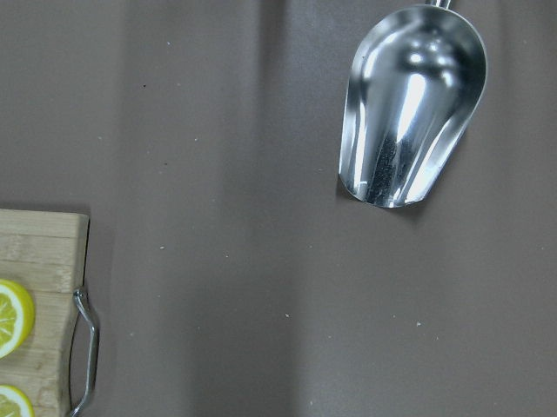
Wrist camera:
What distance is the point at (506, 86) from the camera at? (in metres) About 0.325 metres.
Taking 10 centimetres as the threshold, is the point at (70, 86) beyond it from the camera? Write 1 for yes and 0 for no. 1
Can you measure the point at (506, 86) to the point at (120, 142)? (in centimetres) About 32.6 centimetres.
